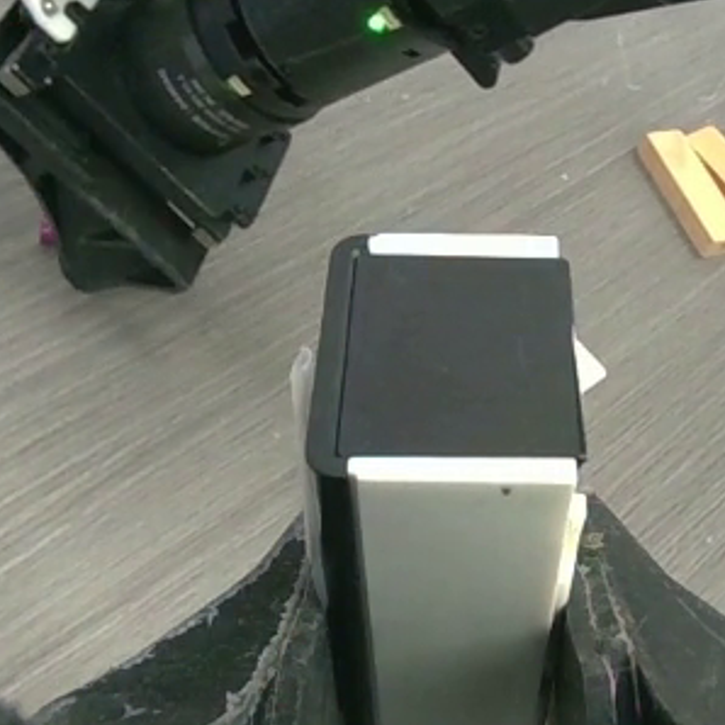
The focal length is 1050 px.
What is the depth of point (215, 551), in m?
0.38
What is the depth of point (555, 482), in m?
0.08
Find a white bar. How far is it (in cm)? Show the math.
Location: (453, 592)
Edges: (322, 594), (568, 594)
Size in the image = 568 - 322 = 246 px
True size ≈ 2.2 cm
Depth = focal length * true size / size in the image = 1050 * 2.2 / 246 = 9.4 cm
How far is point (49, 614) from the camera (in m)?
0.35
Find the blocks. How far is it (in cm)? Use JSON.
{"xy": [706, 195], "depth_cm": 55.5}
